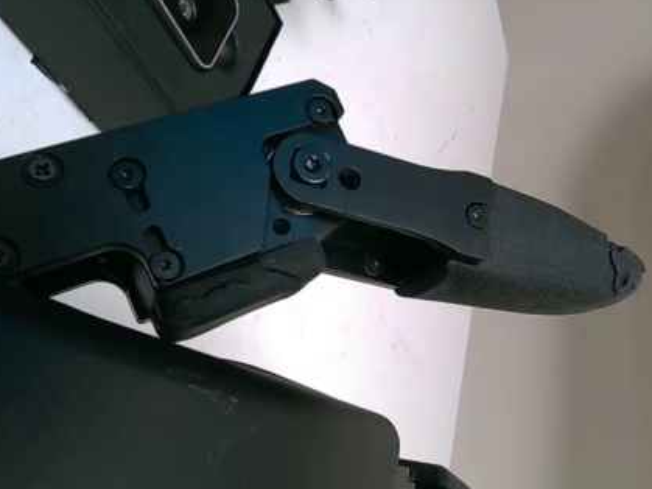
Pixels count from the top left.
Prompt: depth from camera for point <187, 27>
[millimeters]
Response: 223

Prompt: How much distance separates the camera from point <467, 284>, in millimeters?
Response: 98

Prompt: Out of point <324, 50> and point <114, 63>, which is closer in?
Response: point <114, 63>

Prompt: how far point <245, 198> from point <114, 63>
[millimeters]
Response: 145

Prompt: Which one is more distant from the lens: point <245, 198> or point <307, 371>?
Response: point <307, 371>

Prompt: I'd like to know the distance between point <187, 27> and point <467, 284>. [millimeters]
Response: 167

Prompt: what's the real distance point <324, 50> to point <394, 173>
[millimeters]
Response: 330

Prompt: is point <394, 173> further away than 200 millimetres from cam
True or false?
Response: false

